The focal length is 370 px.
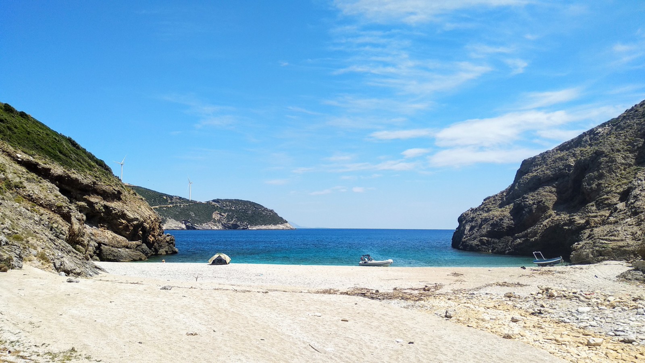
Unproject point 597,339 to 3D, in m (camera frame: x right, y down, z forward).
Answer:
(7.24, 4.17, 9.64)

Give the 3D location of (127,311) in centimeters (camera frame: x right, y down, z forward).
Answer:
(-541, 361, 1016)

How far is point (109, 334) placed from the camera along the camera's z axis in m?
8.24

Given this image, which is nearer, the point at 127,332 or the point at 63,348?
the point at 63,348

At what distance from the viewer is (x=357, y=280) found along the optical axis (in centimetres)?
2472

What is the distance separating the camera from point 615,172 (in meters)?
45.9

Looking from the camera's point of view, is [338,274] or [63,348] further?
[338,274]

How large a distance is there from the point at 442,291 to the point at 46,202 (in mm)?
25023

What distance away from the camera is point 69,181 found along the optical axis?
3469 cm

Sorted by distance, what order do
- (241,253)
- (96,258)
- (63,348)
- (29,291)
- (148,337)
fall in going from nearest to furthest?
1. (63,348)
2. (148,337)
3. (29,291)
4. (96,258)
5. (241,253)

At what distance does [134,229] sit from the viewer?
4266cm

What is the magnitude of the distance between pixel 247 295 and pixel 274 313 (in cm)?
283

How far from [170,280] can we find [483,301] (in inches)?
693

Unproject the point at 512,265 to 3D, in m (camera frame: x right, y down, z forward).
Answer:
(20.89, 9.24, 40.22)

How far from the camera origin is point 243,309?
39.4 ft

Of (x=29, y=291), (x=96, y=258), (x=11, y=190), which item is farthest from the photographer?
(x=96, y=258)

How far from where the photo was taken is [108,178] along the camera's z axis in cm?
4672

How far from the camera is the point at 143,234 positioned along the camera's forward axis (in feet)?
150

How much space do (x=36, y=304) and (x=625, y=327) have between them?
54.8 ft

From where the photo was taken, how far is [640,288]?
60.0ft

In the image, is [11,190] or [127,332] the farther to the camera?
[11,190]

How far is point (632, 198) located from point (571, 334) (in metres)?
37.8

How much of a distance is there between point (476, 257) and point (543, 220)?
1265cm
